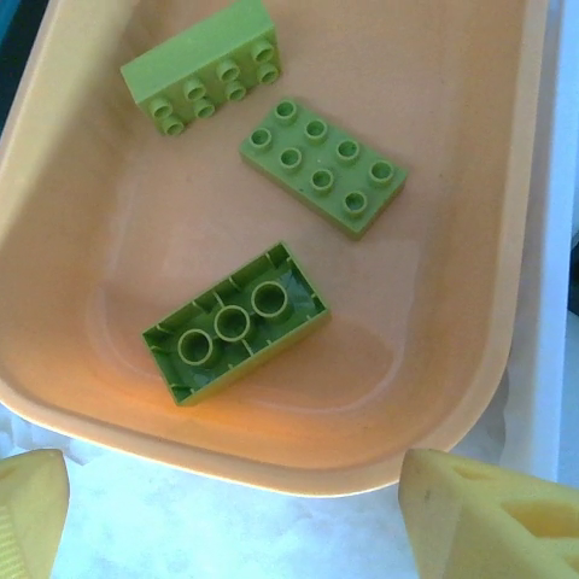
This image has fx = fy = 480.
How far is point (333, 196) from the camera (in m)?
0.19
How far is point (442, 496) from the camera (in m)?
0.08
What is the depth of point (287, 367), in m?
0.18
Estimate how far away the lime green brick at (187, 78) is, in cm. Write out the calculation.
True span ≈ 6.3 cm
Opposite edges: (139, 106), (274, 30)
Apparent span = √((274 − 139)² + (106 − 30)²) = 155 px
Distance from the camera = focal length × true span / apparent span = 480 × 6.3 / 155 = 19.5 cm
